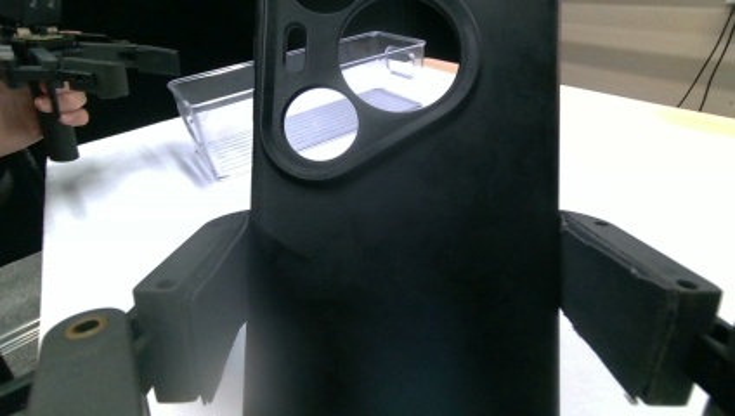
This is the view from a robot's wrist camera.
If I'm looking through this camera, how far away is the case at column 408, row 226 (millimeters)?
80 millimeters
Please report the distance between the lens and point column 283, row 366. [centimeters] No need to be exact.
9 centimeters
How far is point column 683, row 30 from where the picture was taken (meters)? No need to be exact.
1.16 meters
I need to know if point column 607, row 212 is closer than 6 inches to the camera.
nope
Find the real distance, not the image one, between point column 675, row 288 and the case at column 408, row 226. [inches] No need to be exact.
2 inches
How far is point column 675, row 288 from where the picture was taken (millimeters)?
61 millimeters
